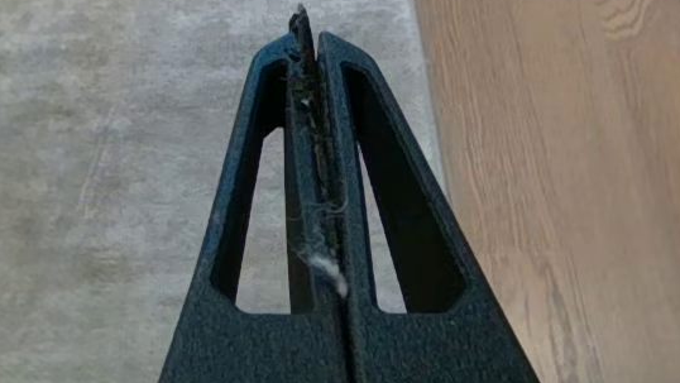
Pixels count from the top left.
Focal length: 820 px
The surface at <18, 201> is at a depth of 1046 millimetres.
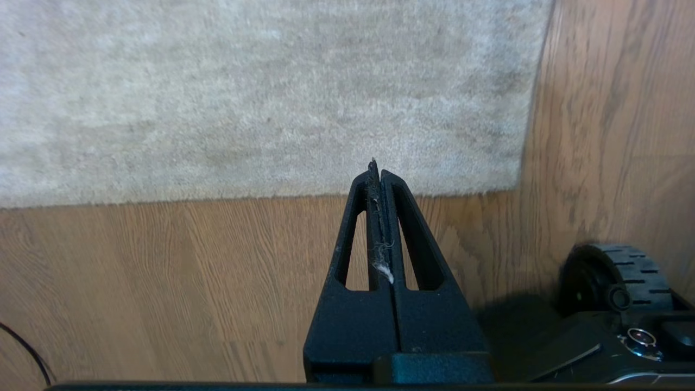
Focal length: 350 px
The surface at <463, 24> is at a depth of 409 millimetres.
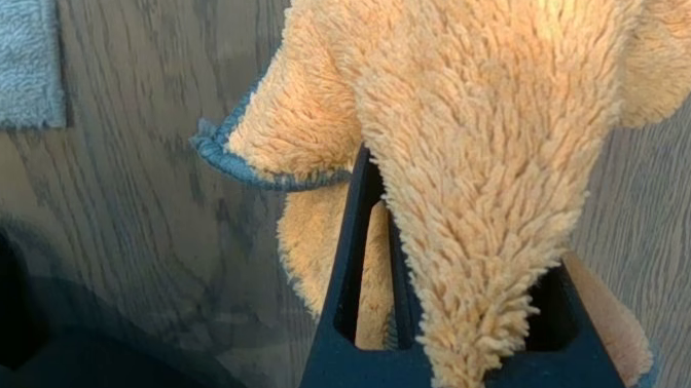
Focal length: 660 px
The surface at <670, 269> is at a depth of 505 millimetres.
